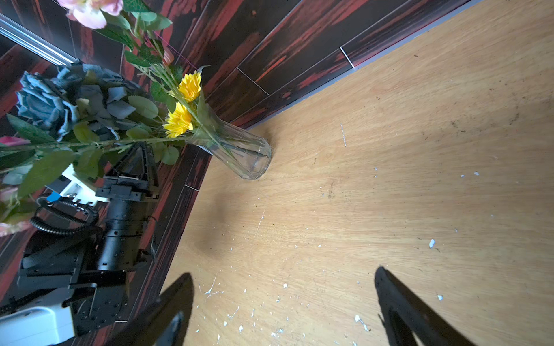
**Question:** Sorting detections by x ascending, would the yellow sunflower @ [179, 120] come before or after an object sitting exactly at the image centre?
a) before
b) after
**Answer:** a) before

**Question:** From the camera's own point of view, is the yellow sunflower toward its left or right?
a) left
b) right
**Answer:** a) left

